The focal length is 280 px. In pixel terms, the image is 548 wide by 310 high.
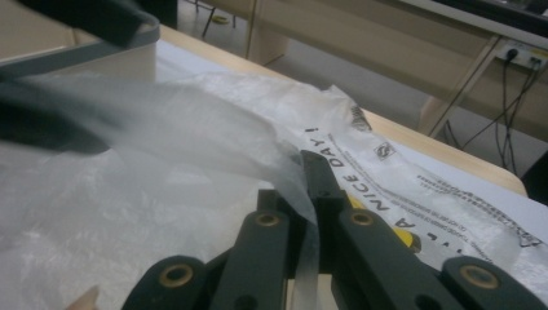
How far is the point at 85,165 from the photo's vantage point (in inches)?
10.20

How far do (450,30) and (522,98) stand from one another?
434mm

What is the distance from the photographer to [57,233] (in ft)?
0.690

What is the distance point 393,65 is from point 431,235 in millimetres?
1420

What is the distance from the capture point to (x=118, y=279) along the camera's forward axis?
0.639 feet

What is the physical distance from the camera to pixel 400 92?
7.225 feet

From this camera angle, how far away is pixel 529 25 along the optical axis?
3.624ft

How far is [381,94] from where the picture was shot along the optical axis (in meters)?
2.101

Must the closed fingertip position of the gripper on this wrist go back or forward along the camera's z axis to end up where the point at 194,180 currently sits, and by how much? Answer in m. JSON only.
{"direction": "forward", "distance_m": 0.139}

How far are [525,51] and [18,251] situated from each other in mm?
1627

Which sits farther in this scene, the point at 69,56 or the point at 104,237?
the point at 69,56

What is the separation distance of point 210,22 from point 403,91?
66.80 inches

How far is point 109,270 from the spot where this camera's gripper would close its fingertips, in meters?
0.169

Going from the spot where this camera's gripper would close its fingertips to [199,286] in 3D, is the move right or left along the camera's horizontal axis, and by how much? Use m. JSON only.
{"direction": "left", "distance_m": 0.023}

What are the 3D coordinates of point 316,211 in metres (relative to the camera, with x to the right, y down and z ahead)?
(0.012, 0.016, 0.078)

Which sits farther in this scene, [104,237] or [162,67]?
[162,67]

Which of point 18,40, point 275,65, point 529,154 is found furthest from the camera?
point 275,65

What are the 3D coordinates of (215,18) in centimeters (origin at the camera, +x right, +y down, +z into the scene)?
(-50.5, -118.0, 241.8)

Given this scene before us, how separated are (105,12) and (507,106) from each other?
1.604 metres

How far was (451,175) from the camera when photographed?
0.371 metres

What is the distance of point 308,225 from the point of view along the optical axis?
0.251 ft

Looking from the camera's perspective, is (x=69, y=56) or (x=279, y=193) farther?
(x=69, y=56)

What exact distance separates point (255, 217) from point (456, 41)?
5.070ft

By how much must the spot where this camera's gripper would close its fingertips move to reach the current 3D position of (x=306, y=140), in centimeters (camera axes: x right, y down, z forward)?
(2.6, -2.2, 18.3)

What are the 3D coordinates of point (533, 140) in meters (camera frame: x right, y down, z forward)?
(1.302, -0.076, 1.401)

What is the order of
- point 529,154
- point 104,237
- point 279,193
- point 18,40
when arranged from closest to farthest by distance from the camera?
1. point 279,193
2. point 104,237
3. point 18,40
4. point 529,154

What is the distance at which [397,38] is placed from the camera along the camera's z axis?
1369 millimetres
